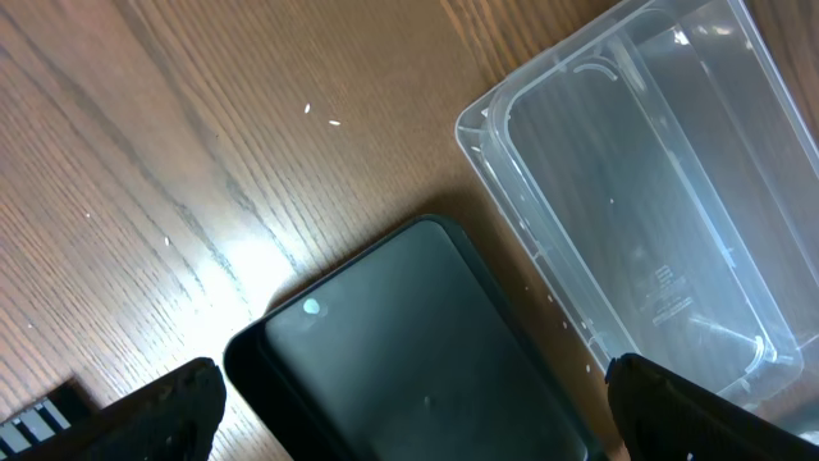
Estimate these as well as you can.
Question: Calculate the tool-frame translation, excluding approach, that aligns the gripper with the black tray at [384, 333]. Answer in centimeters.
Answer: 2.2 centimeters to the left, 14.2 centimeters down

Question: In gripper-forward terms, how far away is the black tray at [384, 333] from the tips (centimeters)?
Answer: 18.5 centimeters

